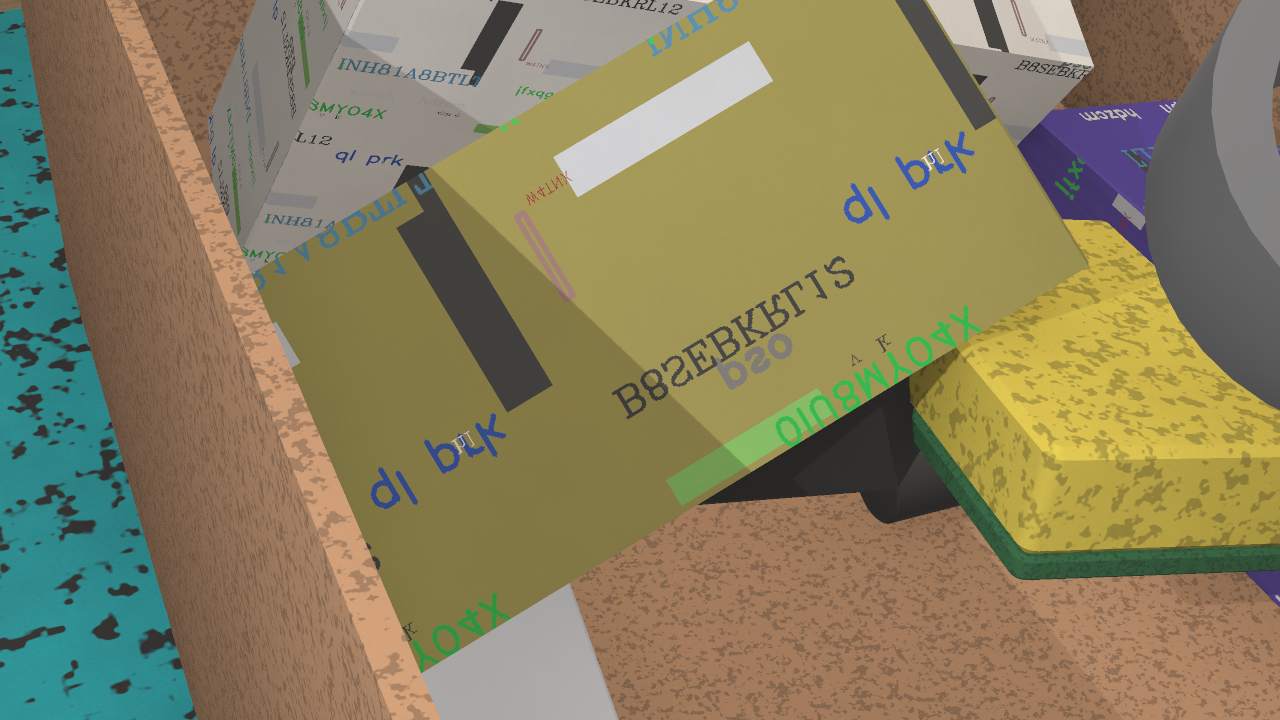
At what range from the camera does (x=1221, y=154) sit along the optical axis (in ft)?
1.212

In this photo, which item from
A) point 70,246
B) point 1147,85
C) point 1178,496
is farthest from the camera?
point 1147,85

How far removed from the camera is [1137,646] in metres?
0.518

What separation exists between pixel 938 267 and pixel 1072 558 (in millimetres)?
68

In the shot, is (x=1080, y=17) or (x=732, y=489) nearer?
(x=732, y=489)

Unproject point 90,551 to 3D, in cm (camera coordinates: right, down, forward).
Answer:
(-15.8, 5.5, 54.2)

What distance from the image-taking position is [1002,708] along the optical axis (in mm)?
498

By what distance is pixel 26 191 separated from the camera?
69.7cm

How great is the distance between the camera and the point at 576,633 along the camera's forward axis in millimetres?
457

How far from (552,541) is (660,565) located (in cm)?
14.3

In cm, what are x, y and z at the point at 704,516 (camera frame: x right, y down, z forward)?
(1.9, 4.6, 55.6)

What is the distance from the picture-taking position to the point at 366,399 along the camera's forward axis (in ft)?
1.311

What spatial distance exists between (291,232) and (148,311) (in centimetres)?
14.0

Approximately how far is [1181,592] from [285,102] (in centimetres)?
28.4

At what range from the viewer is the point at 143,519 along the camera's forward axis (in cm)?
53.4

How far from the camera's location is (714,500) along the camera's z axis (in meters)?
0.436

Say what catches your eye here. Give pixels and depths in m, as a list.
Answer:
- sponge (1102, 433): 0.384 m

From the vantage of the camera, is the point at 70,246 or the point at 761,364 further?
the point at 70,246
